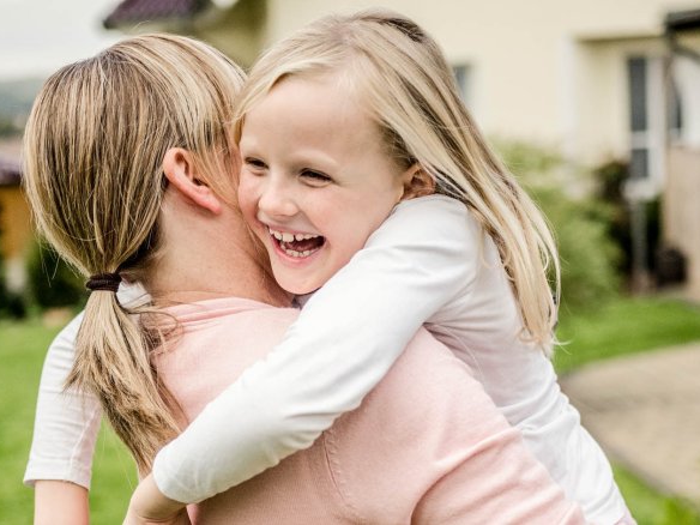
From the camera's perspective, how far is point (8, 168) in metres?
26.6

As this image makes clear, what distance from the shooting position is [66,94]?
1637 mm

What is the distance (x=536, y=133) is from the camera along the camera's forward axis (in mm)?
17792

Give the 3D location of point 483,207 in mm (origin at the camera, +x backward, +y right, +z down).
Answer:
(-1678, 200, -81)

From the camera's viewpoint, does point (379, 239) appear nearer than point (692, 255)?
Yes

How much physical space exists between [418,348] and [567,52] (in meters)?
17.3

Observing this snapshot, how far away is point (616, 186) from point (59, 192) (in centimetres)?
1650

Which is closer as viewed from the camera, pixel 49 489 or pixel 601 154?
pixel 49 489

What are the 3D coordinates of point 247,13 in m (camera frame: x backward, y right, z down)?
(-18.93, -1.72, -4.18)

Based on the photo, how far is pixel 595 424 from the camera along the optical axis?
8859 millimetres

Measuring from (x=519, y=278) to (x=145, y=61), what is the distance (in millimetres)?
645

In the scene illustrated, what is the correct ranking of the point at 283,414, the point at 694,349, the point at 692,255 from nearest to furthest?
1. the point at 283,414
2. the point at 694,349
3. the point at 692,255

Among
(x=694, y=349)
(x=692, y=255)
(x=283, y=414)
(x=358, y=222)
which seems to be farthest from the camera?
(x=692, y=255)

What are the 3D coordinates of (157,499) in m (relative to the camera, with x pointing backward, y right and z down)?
(-1.52, -0.26, 0.32)

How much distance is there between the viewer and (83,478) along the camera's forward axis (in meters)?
1.70

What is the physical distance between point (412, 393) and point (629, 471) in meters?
6.51

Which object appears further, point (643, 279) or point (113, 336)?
point (643, 279)

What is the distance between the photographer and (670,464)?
771 cm

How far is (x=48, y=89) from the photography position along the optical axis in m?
1.67

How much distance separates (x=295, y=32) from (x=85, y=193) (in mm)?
400

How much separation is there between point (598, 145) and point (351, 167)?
17173 mm

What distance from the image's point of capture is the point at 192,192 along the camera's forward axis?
1.61m

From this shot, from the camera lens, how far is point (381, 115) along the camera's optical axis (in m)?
1.58
